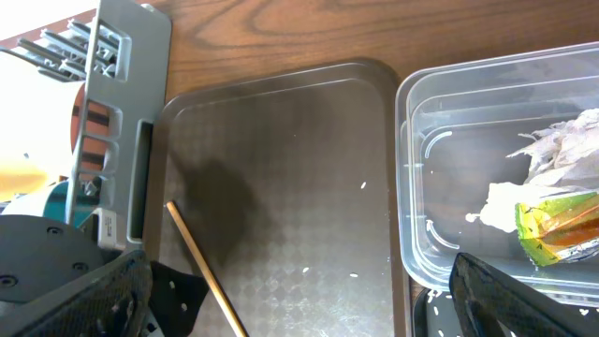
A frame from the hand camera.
1. the spot at pixel x=483, y=176 or the spot at pixel x=184, y=115 nearer to camera
[a] the spot at pixel x=184, y=115
[b] the spot at pixel x=483, y=176
b
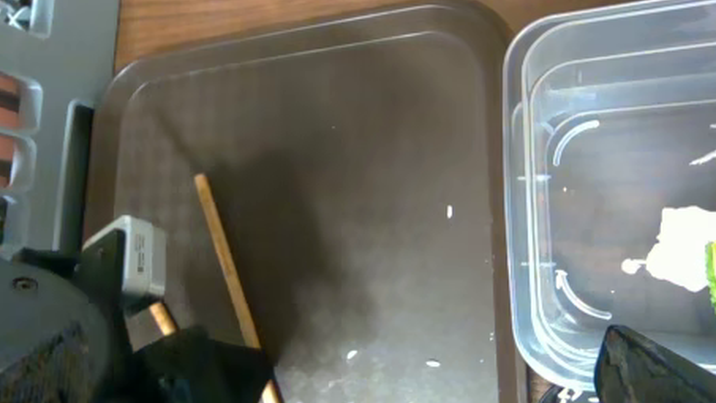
2. the spot at pixel x=199, y=294 or the spot at pixel x=694, y=68 nearer to camera
[a] the spot at pixel x=694, y=68
[b] the spot at pixel x=199, y=294
a
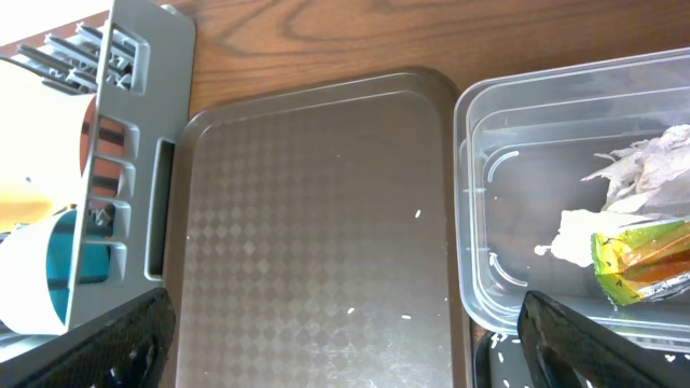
3. the spot at pixel x=400, y=171 or the spot at pixel x=601, y=66 nearer to camera
[a] the spot at pixel x=400, y=171
[b] the spot at pixel x=601, y=66
b
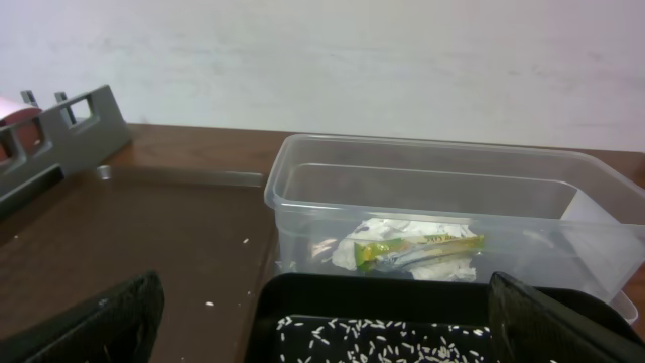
4. the spot at pixel x=71, y=334 or the spot at pixel x=258, y=131 nearer to camera
[a] the spot at pixel x=258, y=131
[b] the spot at pixel x=71, y=334
b
